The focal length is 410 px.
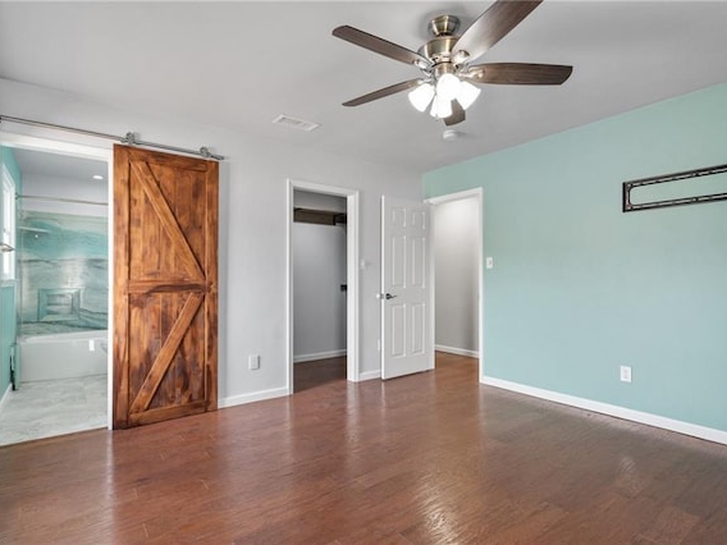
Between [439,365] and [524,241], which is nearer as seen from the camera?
[524,241]

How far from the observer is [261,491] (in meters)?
2.25

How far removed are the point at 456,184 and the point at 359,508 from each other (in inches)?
148

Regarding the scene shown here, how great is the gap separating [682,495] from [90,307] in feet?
21.0

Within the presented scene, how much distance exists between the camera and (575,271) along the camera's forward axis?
375 cm

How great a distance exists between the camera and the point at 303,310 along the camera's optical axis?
5905 millimetres

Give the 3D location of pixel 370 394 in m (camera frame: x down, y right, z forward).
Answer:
(1.23, 0.07, 4.12)

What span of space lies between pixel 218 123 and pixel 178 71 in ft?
3.08

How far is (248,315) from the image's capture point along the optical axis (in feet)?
12.7

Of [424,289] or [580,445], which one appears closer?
[580,445]

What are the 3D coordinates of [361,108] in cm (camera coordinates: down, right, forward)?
(-130, -1, 324)

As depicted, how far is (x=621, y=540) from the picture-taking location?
183 centimetres

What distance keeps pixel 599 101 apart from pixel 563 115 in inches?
12.2

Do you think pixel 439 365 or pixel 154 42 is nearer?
pixel 154 42

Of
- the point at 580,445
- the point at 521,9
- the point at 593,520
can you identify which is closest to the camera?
the point at 521,9

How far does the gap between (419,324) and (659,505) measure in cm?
311

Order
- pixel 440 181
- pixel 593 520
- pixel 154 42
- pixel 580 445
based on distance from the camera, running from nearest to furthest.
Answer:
pixel 593 520, pixel 154 42, pixel 580 445, pixel 440 181

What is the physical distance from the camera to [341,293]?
629 cm

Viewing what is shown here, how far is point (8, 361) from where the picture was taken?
4.21 m

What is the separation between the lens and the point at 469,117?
11.3ft

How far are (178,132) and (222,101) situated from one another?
0.62 m

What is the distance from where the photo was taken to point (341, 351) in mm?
6282

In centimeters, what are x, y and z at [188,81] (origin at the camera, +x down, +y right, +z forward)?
(-131, -119, 281)
